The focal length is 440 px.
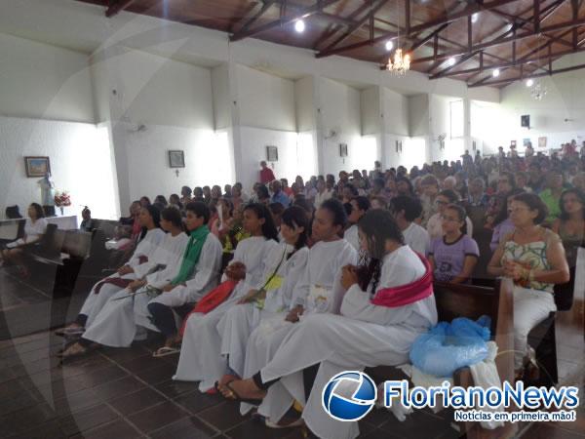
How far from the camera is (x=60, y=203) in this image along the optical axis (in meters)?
8.06

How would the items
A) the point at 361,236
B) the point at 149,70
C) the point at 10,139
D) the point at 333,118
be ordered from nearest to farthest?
1. the point at 361,236
2. the point at 10,139
3. the point at 149,70
4. the point at 333,118

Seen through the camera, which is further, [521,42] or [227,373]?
[521,42]

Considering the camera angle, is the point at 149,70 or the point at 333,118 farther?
the point at 333,118

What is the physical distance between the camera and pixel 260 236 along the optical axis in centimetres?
303

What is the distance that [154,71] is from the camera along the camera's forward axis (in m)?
9.06

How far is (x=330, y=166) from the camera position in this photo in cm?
1243

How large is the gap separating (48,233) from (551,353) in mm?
6024

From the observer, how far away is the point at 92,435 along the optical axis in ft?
7.41

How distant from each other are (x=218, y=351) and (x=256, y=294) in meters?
0.42

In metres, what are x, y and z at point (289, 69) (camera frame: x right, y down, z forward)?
(-0.09, -3.76, 11.12)

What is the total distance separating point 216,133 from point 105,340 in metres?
7.78

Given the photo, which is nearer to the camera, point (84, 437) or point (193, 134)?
point (84, 437)

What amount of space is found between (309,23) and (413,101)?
6.94m

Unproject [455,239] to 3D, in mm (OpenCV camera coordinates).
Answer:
(1029, 126, 2787)

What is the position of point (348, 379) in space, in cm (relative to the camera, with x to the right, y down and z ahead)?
(25, 73, 200)

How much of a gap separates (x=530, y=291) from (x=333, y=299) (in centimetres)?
114

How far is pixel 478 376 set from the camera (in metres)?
1.78

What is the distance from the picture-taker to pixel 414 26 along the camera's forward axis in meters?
10.5

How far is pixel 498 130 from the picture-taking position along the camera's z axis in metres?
19.8

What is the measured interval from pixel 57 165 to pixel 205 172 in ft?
10.3

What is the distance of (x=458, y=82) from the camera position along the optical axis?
17.2m

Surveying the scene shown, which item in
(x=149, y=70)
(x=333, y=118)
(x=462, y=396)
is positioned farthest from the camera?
(x=333, y=118)
